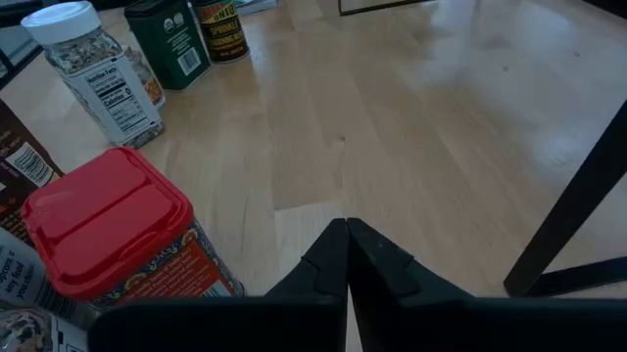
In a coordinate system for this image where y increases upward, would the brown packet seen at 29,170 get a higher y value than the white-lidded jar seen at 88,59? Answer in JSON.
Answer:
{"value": "no"}
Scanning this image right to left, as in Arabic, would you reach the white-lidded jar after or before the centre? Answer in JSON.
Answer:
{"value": "after"}
